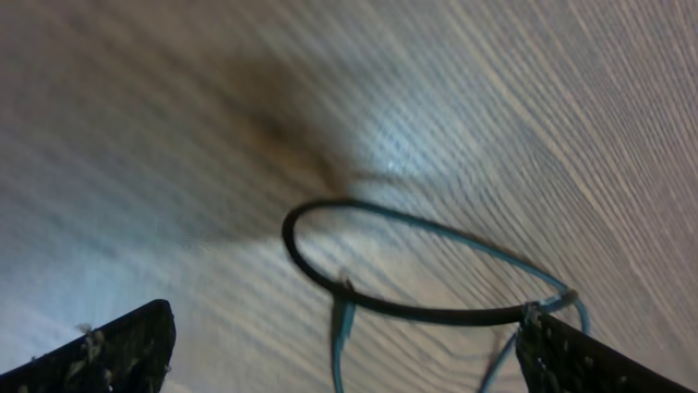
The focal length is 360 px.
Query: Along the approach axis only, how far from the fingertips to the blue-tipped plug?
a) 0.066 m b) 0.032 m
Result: a
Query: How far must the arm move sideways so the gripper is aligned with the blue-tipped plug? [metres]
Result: left 0.003 m
